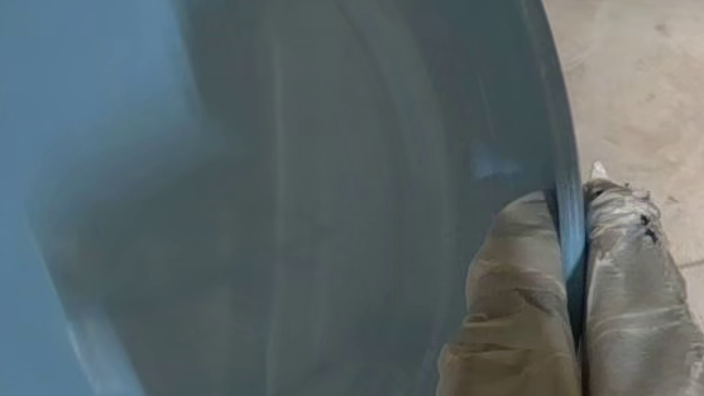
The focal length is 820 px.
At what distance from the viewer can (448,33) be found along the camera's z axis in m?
0.152

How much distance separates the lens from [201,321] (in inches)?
7.75

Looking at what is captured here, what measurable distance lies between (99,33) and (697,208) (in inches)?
21.70

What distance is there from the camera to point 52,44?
0.195 m

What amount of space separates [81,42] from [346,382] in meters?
0.094

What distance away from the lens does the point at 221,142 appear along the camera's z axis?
18.9cm

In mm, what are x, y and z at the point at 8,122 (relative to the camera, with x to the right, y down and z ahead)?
(-75, -16, 202)

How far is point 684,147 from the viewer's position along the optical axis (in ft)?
2.053

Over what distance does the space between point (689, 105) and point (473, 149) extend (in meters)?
0.529

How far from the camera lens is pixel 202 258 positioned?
19.5 centimetres

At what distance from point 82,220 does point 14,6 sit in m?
0.048

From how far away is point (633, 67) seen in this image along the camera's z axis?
632mm

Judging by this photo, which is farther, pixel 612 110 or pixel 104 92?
pixel 612 110

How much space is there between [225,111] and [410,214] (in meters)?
0.048

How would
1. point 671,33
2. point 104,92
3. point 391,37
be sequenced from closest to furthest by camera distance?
point 391,37, point 104,92, point 671,33

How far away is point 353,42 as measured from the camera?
166 millimetres

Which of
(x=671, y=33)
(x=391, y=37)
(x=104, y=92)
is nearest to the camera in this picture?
(x=391, y=37)

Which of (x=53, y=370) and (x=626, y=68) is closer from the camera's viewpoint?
(x=53, y=370)

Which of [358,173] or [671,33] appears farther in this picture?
[671,33]

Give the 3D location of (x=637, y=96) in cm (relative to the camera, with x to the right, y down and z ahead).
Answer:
(22.9, -8.2, 63.4)

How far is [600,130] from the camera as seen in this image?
0.651 meters

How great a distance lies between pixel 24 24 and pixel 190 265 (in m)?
0.062

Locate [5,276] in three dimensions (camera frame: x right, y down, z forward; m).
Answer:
(-0.079, 0.019, 0.208)
